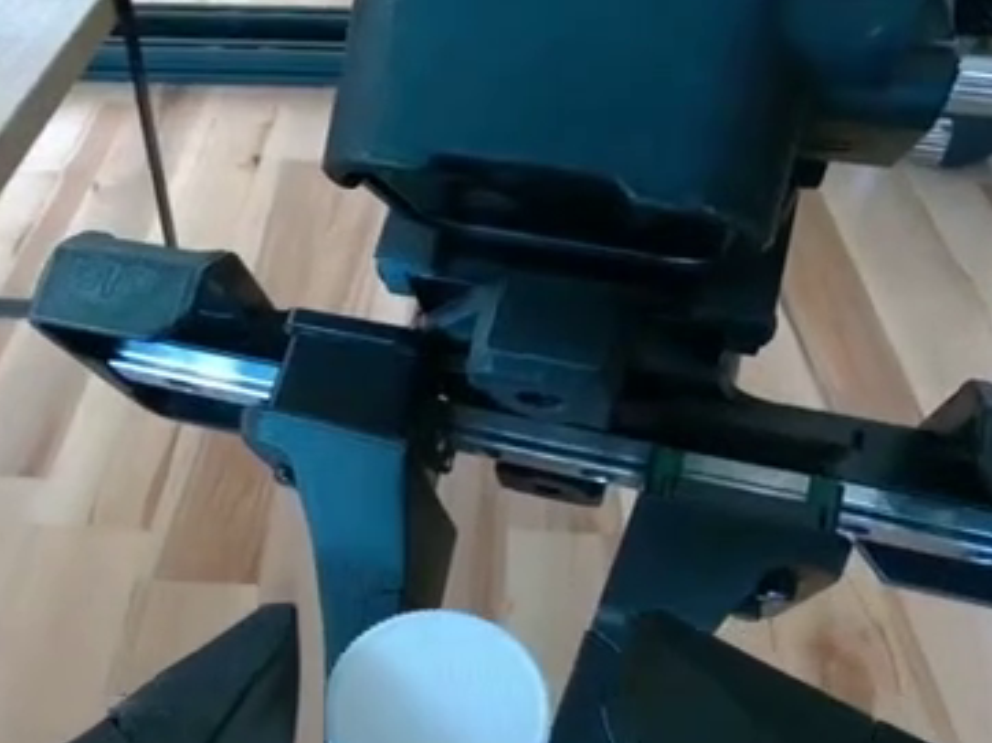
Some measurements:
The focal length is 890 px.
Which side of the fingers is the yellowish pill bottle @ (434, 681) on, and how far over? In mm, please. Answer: 6 millimetres left
